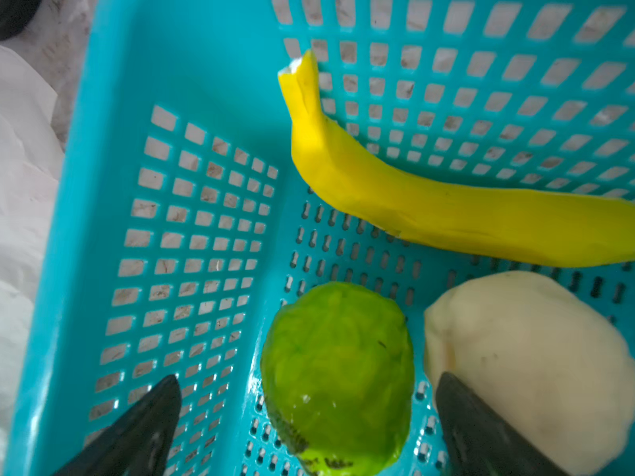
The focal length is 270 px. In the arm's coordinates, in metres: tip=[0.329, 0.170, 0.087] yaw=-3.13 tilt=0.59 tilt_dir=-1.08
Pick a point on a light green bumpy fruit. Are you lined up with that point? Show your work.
Light green bumpy fruit: at (337, 352)
Going straight down, the gripper lands at: (306, 387)
Error right in the picture ≈ 0.010 m
Error up in the picture ≈ 0.011 m
Picture right, in the arm's axes = (cos(yaw), sin(yaw)) = (cos(-3.13), sin(-3.13)) = (-1.000, -0.012)
Picture up, in the arm's axes = (-sin(yaw), cos(yaw)) = (0.012, -1.000)
Move = error right * picture right + error up * picture up = 0.010 * (-1.000, -0.012) + 0.011 * (0.012, -1.000) = (-0.010, -0.011) m
New position = tip + move = (0.329, 0.170) + (-0.010, -0.011) = (0.319, 0.159) m
Distance to move = sqrt((-0.010)^2 + (-0.011)^2) = 0.015 m
Lined up (within 0.02 m)? 0.015 < 0.02, so yes
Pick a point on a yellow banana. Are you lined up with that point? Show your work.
Yellow banana: at (546, 228)
Going straight down, the gripper lands at: (306, 387)
Error right in the picture ≈ 0.092 m
Error up in the picture ≈ 0.053 m
Picture right, in the arm's axes = (cos(yaw), sin(yaw)) = (cos(-3.13), sin(-3.13)) = (-1.000, -0.012)
Picture up, in the arm's axes = (-sin(yaw), cos(yaw)) = (0.012, -1.000)
Move = error right * picture right + error up * picture up = 0.092 * (-1.000, -0.012) + 0.053 * (0.012, -1.000) = (-0.091, -0.054) m
New position = tip + move = (0.329, 0.170) + (-0.091, -0.054) = (0.238, 0.116) m
Distance to move = sqrt((-0.091)^2 + (-0.054)^2) = 0.106 m
Lined up (within 0.02 m)? 0.106 >= 0.02, so no
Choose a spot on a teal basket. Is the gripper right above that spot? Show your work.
Teal basket: at (527, 94)
Going straight down, the gripper lands at: (306, 387)
Error right in the picture ≈ 0.074 m
Error up in the picture ≈ 0.093 m
Picture right, in the arm's axes = (cos(yaw), sin(yaw)) = (cos(-3.13), sin(-3.13)) = (-1.000, -0.012)
Picture up, in the arm's axes = (-sin(yaw), cos(yaw)) = (0.012, -1.000)
Move = error right * picture right + error up * picture up = 0.074 * (-1.000, -0.012) + 0.093 * (0.012, -1.000) = (-0.073, -0.094) m
New position = tip + move = (0.329, 0.170) + (-0.073, -0.094) = (0.256, 0.076) m
Distance to move = sqrt((-0.073)^2 + (-0.094)^2) = 0.119 m
Lined up (within 0.02 m)? 0.119 >= 0.02, so no
